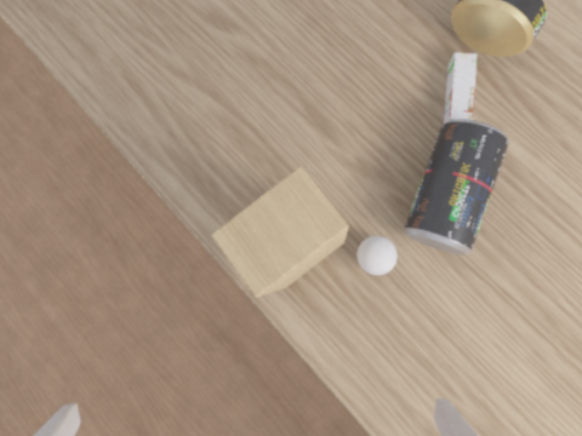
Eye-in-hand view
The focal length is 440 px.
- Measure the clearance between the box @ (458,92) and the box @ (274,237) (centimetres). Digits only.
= 16
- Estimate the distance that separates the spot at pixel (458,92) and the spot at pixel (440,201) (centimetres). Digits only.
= 13
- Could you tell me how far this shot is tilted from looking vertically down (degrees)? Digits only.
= 9
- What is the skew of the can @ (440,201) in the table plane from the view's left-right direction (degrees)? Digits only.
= 69
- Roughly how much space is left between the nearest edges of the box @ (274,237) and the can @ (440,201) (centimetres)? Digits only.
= 6
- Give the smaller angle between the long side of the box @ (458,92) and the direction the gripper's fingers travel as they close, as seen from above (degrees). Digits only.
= 82
